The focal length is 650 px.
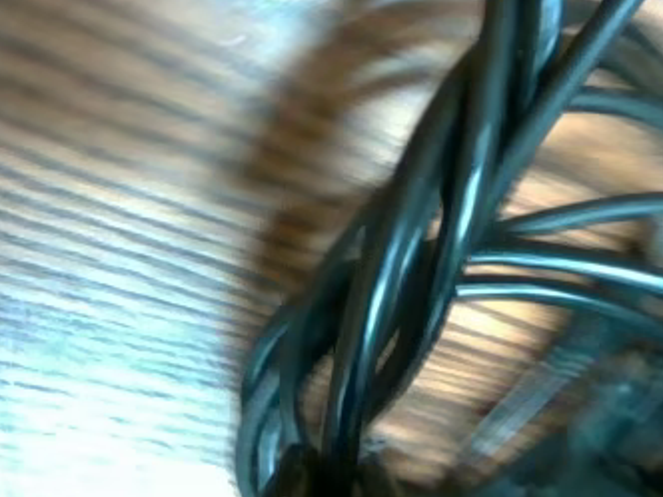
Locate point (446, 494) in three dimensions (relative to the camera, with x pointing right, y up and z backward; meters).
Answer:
(0.029, -0.063, -0.164)

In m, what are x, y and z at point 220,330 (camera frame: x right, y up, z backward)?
(-0.022, -0.016, -0.130)

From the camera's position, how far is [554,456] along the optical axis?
0.544ft

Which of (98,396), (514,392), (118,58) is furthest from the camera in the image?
(514,392)

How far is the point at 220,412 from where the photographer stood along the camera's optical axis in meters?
0.14

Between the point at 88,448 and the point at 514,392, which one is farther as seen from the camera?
the point at 514,392

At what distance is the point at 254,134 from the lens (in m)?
0.12

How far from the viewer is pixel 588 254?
13.9cm

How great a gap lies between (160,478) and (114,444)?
14 mm

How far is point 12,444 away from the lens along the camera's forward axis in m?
0.13

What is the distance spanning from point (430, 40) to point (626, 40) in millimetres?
41

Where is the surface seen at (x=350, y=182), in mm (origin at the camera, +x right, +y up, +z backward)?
(4, 13, -125)

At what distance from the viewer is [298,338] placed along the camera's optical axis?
0.407 ft

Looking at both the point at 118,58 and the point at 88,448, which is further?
the point at 88,448

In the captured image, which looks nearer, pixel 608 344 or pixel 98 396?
pixel 98 396

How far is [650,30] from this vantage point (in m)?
0.13

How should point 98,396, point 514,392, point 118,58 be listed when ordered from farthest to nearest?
point 514,392, point 98,396, point 118,58

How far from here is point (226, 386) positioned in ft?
0.45

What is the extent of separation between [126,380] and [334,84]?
7.0 cm

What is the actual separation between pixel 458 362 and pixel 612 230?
0.05m

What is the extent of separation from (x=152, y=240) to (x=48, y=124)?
26mm

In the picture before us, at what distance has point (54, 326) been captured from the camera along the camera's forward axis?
121mm

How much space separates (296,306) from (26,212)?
0.167 feet
